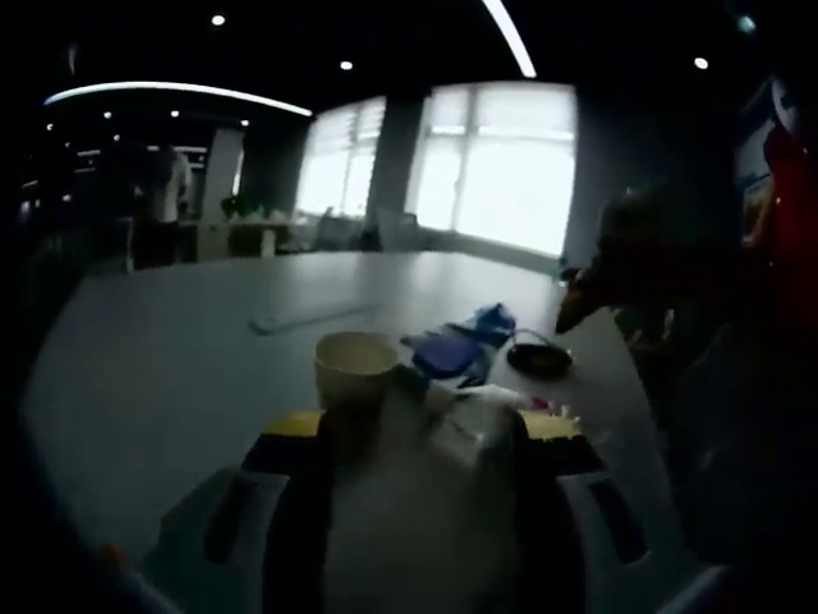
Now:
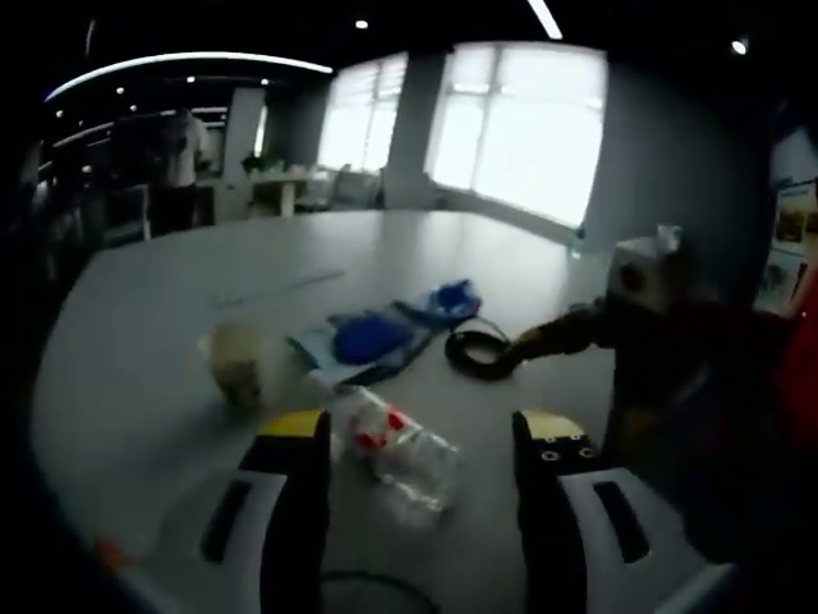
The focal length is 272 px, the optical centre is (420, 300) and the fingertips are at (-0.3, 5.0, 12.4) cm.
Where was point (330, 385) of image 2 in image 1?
[452, 392]
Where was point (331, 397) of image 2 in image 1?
[452, 402]
